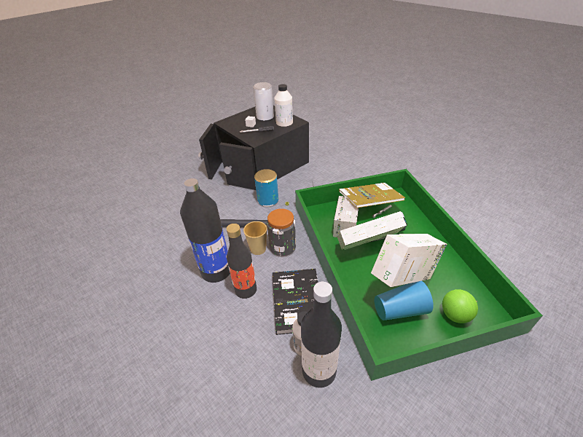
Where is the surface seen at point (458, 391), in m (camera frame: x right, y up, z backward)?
(0.349, -0.362, -0.718)

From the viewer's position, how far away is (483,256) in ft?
2.91

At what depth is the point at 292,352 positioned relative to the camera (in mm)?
792

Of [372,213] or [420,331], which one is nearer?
[420,331]

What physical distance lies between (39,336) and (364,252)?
2.861ft

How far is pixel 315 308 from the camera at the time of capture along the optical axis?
57.8cm

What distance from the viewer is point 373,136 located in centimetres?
150.4

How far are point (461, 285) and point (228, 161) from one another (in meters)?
0.82

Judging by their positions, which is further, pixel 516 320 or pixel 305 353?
pixel 516 320

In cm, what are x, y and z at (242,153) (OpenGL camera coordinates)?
(-16.5, 21.9, -115.3)

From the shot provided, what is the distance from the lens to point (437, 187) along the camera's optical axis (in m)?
1.23

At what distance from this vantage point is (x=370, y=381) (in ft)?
2.42

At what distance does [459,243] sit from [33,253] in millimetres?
1275

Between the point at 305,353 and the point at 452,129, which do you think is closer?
the point at 305,353

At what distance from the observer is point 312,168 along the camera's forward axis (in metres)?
1.34

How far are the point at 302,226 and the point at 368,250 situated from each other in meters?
0.23

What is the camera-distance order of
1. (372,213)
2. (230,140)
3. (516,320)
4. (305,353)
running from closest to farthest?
(305,353)
(516,320)
(372,213)
(230,140)

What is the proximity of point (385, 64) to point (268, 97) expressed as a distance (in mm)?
1276

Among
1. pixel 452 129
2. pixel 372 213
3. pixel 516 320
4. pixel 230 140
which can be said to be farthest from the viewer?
pixel 452 129

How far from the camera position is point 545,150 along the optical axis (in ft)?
4.52

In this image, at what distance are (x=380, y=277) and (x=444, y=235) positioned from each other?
0.39 metres

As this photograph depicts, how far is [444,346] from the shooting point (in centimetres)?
72.0

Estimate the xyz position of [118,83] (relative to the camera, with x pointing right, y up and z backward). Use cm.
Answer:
(-104.9, 81.9, -207.7)
